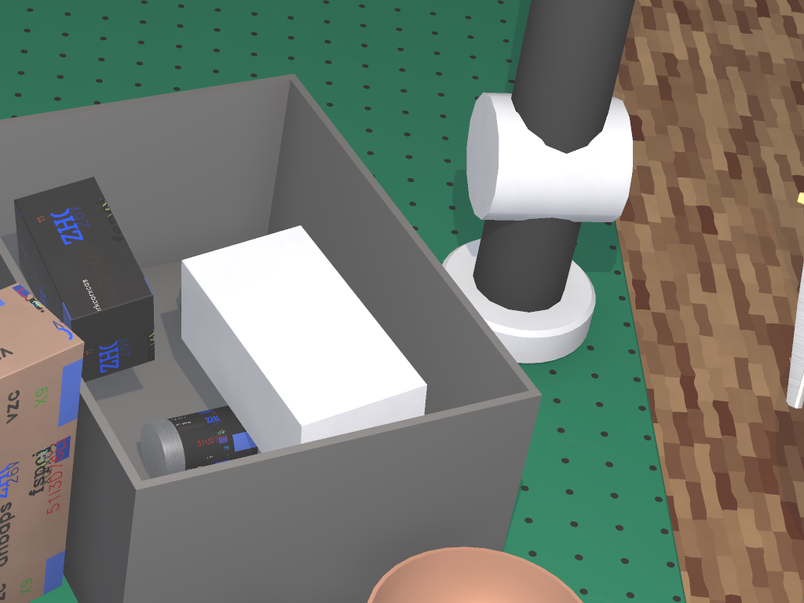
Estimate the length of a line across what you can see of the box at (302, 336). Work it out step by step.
Actual size ≈ 12.5 cm
Edge pixels: (221, 394), (358, 298)
Size in the image = √((358 − 221)² + (394 − 298)²) = 167 px
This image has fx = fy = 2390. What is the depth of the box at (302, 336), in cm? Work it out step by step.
Depth = focal length × actual size ÷ size in the image = 2390 × 12.5 ÷ 167 = 178.9 cm
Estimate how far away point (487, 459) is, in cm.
165.5
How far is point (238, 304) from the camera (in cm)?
172.9
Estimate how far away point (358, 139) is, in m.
2.138
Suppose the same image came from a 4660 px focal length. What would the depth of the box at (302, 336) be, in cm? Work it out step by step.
Depth = focal length × actual size ÷ size in the image = 4660 × 12.5 ÷ 167 = 348.8 cm
